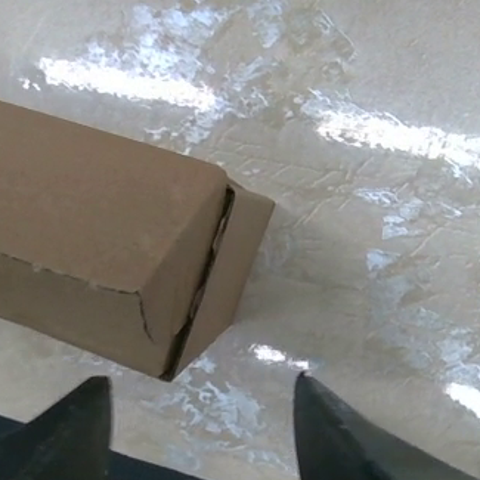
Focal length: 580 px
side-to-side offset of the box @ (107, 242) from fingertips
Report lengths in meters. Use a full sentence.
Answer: Lining my fingers up with the box @ (107, 242) takes a sideways move of 0.02 m left.
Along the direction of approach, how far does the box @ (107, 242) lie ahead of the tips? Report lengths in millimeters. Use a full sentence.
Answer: In the gripper's forward direction, the gap from the tips to the box @ (107, 242) measures 15 mm.
